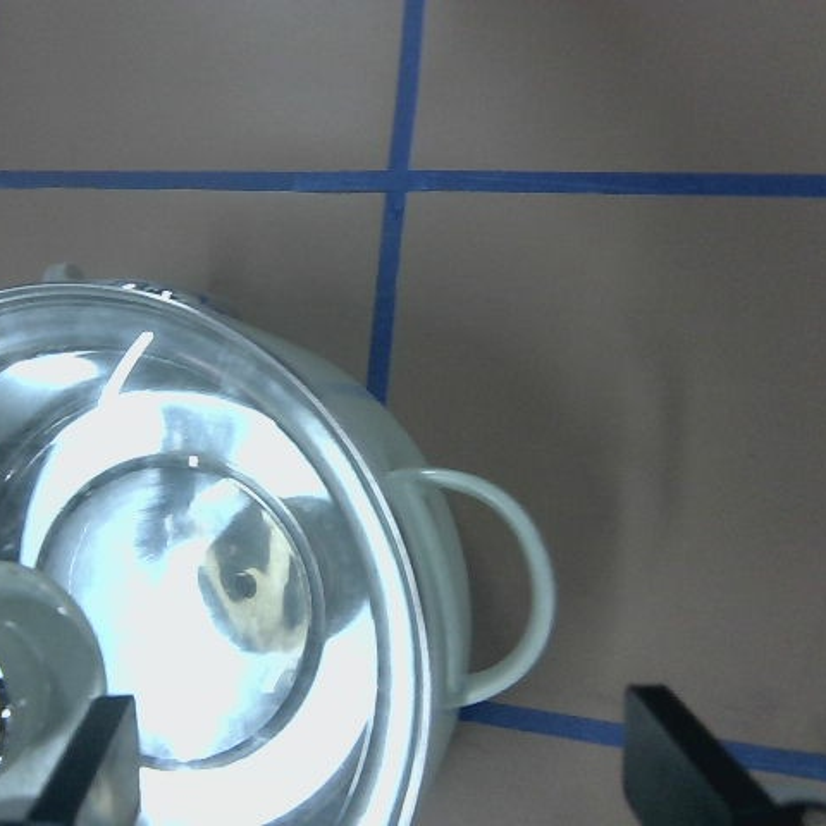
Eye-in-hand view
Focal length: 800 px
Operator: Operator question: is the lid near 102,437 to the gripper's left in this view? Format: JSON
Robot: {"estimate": true}
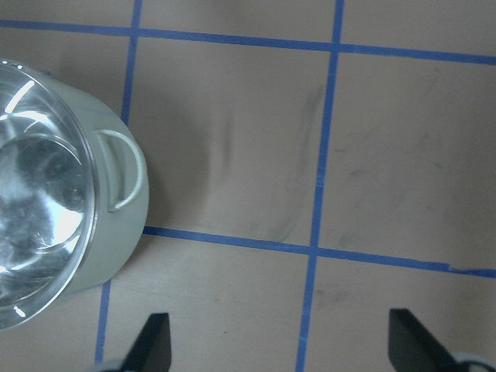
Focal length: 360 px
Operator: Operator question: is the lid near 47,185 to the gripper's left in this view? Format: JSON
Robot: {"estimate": true}
